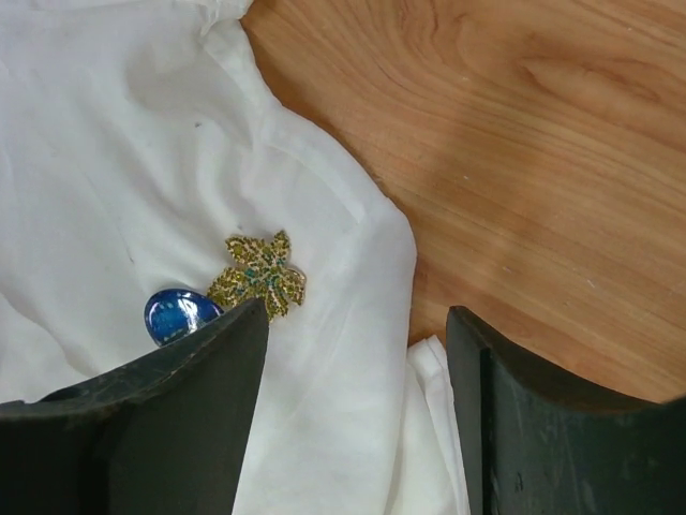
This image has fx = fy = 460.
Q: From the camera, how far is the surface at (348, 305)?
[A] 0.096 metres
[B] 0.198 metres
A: [B]
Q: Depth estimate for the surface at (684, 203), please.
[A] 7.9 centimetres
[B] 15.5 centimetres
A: [B]
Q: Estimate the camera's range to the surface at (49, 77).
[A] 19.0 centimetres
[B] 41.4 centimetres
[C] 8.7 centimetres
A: [A]
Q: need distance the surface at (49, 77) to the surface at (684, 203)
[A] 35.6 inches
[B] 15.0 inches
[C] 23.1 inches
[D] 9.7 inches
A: [D]
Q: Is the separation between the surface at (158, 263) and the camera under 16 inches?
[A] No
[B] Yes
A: [B]
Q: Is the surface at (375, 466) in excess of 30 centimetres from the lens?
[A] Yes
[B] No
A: [B]
